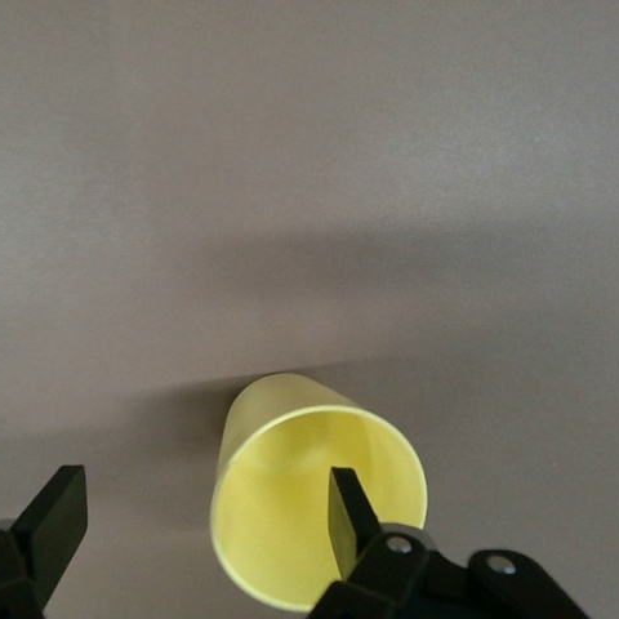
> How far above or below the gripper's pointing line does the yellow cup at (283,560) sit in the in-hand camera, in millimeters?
down: 38 mm
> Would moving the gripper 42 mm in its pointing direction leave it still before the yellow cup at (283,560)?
no
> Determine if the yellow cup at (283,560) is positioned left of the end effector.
no
